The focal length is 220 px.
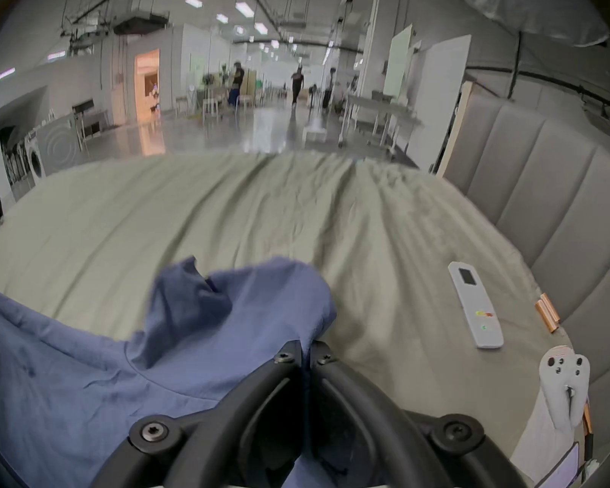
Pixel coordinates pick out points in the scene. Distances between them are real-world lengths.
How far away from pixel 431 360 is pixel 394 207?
12.47 inches

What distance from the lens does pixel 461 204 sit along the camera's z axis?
491mm

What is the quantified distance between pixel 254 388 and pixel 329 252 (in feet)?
0.780

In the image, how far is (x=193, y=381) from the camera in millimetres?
136

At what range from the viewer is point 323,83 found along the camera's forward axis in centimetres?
499.4

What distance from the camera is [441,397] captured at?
5.79 inches

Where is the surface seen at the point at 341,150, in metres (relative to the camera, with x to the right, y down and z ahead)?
(0.468, -1.209, 2.577)

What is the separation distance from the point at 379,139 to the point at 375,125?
0.489 m

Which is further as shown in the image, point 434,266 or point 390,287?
point 434,266

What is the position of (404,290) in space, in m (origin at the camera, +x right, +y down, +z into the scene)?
(0.127, 0.058, 0.251)

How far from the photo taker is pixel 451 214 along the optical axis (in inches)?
17.33

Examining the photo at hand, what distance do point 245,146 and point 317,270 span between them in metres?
2.663

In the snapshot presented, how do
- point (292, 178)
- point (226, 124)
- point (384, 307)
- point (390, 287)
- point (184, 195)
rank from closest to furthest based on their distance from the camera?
point (384, 307) < point (390, 287) < point (184, 195) < point (292, 178) < point (226, 124)

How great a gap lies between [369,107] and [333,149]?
32.38 inches

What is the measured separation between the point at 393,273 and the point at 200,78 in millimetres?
7258

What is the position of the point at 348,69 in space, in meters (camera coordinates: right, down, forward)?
(1.201, -4.932, 4.692)

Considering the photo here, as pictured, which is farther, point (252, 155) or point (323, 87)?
point (323, 87)

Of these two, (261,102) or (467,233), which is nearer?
(467,233)

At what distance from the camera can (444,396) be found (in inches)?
5.82

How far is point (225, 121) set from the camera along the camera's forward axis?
369.7 centimetres

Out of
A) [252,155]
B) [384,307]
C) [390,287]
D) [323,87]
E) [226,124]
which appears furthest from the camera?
[323,87]

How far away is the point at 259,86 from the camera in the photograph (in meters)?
5.021

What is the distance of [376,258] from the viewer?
0.290m
